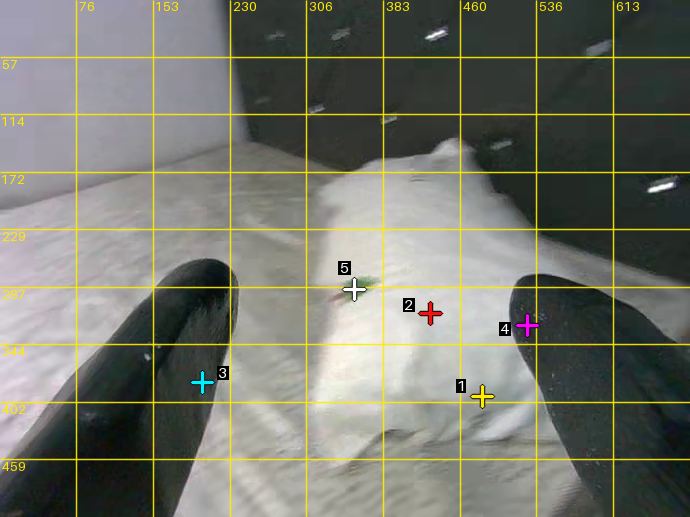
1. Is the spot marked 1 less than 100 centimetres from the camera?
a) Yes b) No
a
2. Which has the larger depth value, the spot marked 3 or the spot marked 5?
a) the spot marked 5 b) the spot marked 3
a
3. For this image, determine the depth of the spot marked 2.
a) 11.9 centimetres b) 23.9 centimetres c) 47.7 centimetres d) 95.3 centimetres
c
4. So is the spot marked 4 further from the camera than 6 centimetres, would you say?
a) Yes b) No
a
